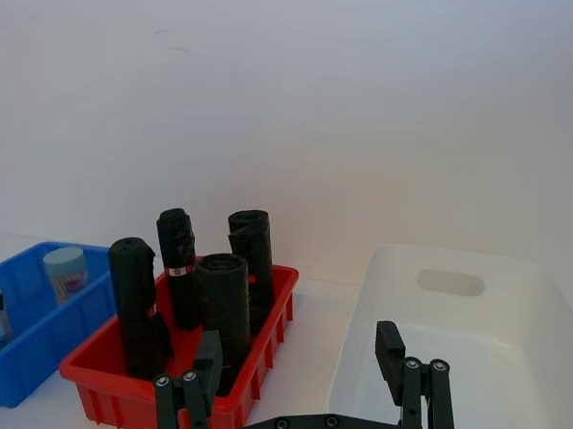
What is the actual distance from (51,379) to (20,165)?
46.6 cm

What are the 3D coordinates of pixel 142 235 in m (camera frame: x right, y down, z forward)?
(-0.262, 0.039, 0.691)

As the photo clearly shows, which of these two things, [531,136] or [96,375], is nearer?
[96,375]

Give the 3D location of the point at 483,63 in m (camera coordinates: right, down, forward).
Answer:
(0.232, -0.179, 0.444)

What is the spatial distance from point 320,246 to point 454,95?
28.1 centimetres

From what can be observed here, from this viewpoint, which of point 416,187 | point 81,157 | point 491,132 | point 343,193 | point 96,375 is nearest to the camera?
point 96,375

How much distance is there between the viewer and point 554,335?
367 mm

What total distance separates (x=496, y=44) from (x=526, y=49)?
0.032 metres

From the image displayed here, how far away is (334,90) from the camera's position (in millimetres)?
507

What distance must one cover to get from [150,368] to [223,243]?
0.270 m

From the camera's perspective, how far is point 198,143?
1.942ft

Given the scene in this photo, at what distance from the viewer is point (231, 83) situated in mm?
545

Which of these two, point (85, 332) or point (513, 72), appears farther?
point (85, 332)

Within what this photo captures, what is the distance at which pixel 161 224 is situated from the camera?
451mm

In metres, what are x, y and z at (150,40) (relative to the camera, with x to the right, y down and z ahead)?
(-0.201, -0.255, 0.560)

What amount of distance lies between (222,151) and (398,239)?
0.972 feet

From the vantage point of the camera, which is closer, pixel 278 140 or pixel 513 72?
pixel 513 72

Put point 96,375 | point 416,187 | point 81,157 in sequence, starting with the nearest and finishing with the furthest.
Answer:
point 96,375, point 416,187, point 81,157

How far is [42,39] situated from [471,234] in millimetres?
718

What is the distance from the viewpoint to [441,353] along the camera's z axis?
446 mm

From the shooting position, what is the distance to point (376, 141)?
51.3cm

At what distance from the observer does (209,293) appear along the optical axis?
33.1cm

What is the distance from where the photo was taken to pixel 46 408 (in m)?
0.388
